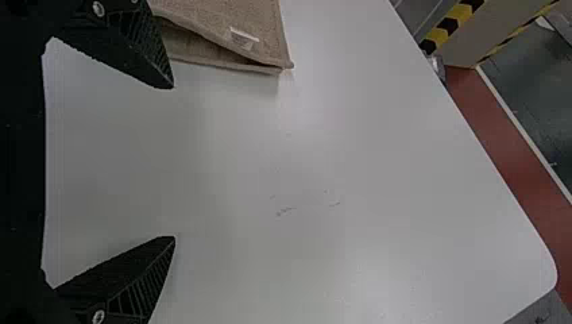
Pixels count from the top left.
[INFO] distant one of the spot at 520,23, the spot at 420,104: the spot at 520,23
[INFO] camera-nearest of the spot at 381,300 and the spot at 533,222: the spot at 381,300
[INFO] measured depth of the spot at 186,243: 190 millimetres
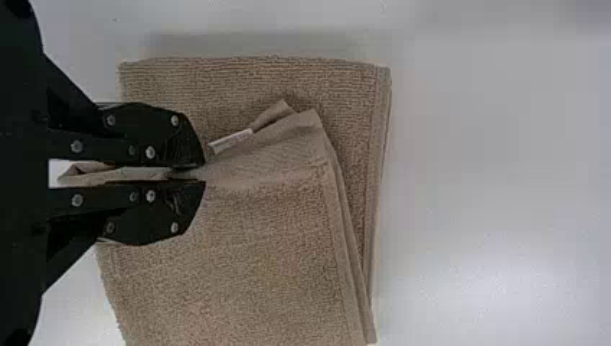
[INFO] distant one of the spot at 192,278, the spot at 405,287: the spot at 405,287
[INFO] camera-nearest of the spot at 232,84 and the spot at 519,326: the spot at 232,84
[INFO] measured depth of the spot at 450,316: 271 millimetres
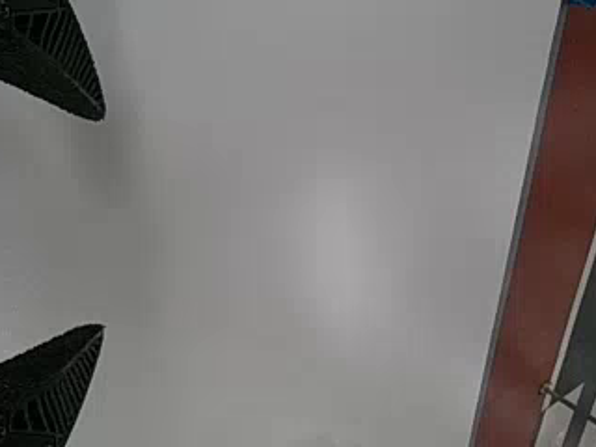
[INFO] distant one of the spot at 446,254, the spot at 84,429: the spot at 446,254
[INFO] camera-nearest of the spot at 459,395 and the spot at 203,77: the spot at 203,77
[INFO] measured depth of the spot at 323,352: 358 millimetres
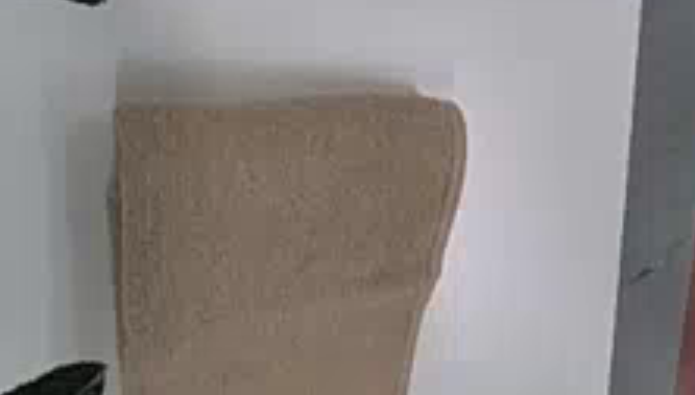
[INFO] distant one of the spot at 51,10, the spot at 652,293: the spot at 652,293
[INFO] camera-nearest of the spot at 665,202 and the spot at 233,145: the spot at 233,145
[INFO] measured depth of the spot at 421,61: 347 millimetres
